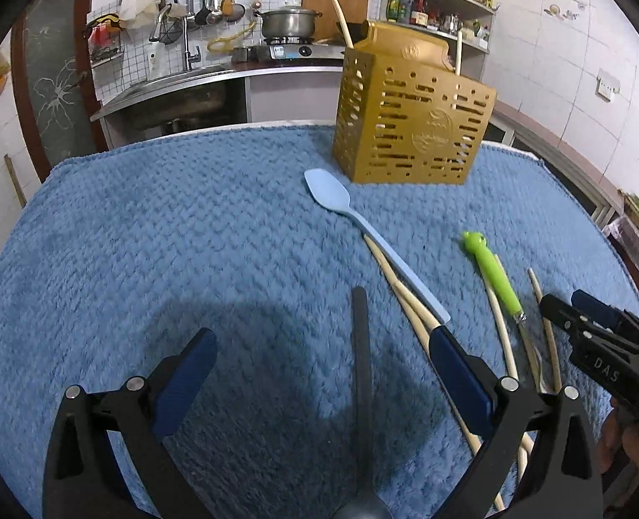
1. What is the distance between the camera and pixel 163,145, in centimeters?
around 29.4 cm
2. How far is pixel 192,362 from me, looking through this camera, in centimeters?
around 8.5 cm
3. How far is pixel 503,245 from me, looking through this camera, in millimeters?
around 207 mm
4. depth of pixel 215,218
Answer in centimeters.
around 20.1 cm
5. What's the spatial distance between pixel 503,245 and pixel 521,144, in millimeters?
around 928 mm
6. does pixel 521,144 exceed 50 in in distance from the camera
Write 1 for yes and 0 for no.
0
